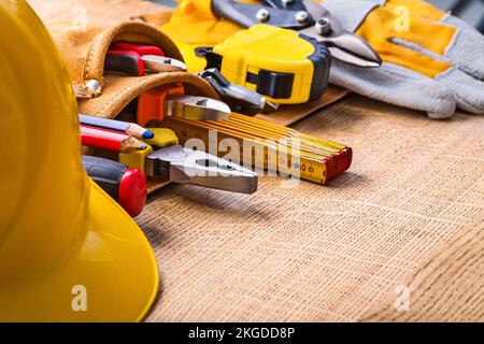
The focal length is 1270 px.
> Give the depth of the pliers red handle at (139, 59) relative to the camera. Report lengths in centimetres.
85.9 centimetres
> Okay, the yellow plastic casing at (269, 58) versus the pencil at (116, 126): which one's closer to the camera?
the pencil
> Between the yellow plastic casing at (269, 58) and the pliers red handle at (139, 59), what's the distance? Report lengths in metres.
0.118 metres
